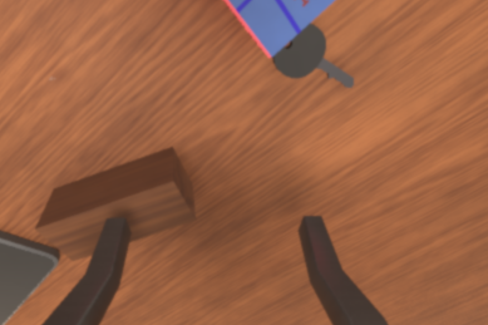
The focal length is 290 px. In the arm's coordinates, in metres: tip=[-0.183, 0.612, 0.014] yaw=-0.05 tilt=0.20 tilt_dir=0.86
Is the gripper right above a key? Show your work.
Key: pixel (309, 57)
Spot straight below the gripper: (206, 170)
Offset right in the picture ≈ 0.051 m
Offset up in the picture ≈ 0.067 m
Picture right, in the arm's axes = (cos(yaw), sin(yaw)) = (cos(-0.05), sin(-0.05)) = (0.999, -0.050)
Picture up, in the arm's axes = (-sin(yaw), cos(yaw)) = (0.050, 0.999)
Move = offset right * picture right + offset up * picture up = 0.051 * (0.999, -0.050) + 0.067 * (0.050, 0.999) = (0.054, 0.064) m
New position = tip + move = (-0.183, 0.612) + (0.054, 0.064) = (-0.129, 0.676) m
Distance to move = sqrt(0.054^2 + 0.064^2) = 0.084 m
Lined up (within 0.02 m)? 0.084 >= 0.02, so no
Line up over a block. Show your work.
Block: pixel (119, 195)
Spot straight below the gripper: (206, 170)
Offset right in the picture ≈ -0.045 m
Offset up in the picture ≈ 0.011 m (measured parallel to the ground, though from here the point appears below the landing spot)
Picture right, in the arm's axes = (cos(yaw), sin(yaw)) = (cos(-0.05), sin(-0.05)) = (0.999, -0.050)
Picture up, in the arm's axes = (-sin(yaw), cos(yaw)) = (0.050, 0.999)
Move = offset right * picture right + offset up * picture up = -0.045 * (0.999, -0.050) + 0.011 * (0.050, 0.999) = (-0.044, 0.013) m
New position = tip + move = (-0.183, 0.612) + (-0.044, 0.013) = (-0.227, 0.625) m
Distance to move = sqrt((-0.044)^2 + 0.013^2) = 0.046 m
Lined up already (within 0.02 m)? 0.046 >= 0.02, so no
